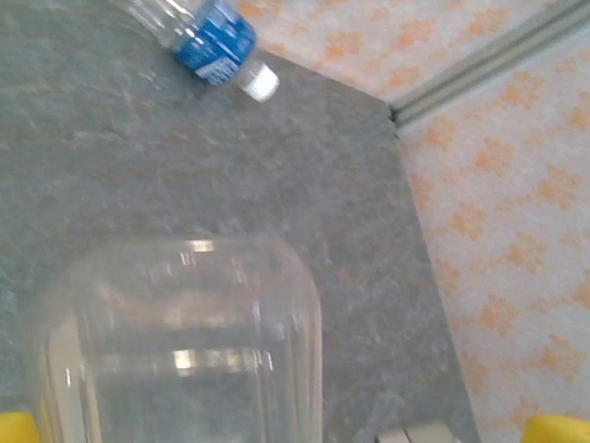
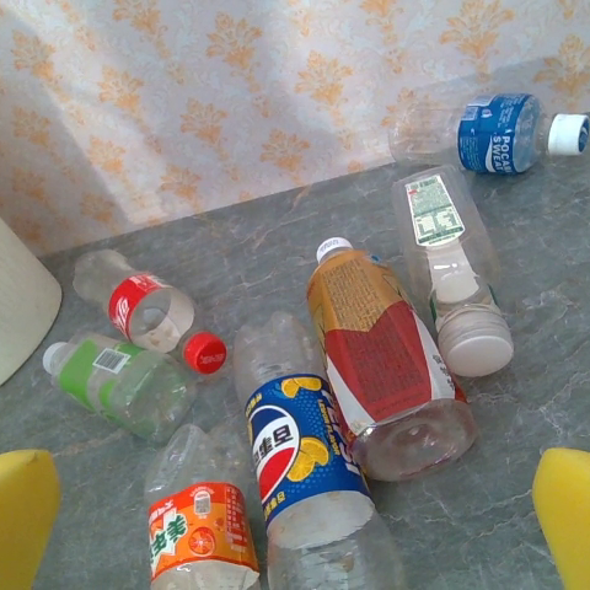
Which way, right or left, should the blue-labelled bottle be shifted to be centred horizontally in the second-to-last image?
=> Right
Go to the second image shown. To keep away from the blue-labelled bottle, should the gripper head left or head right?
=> Left
